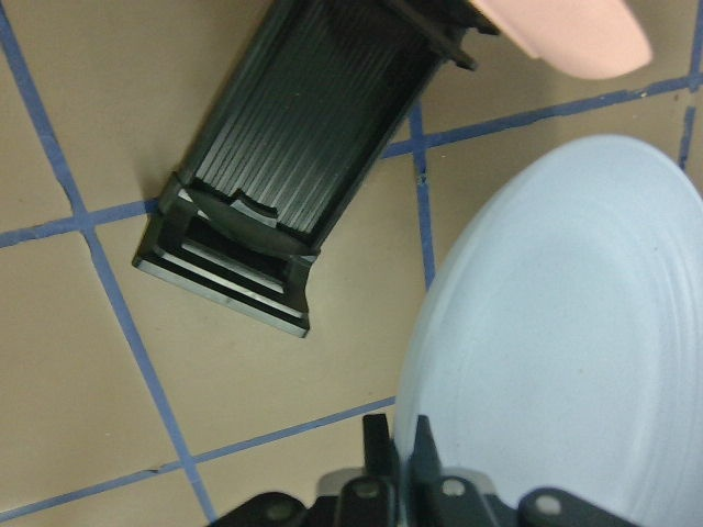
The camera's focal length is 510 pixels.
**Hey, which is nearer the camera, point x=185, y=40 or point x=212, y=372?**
It's point x=185, y=40.

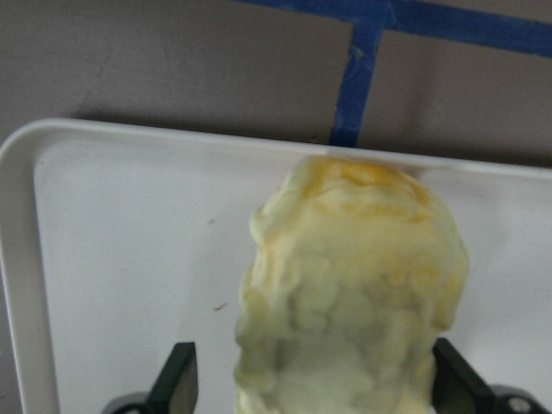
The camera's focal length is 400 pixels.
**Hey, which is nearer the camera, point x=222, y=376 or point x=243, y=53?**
It's point x=243, y=53.

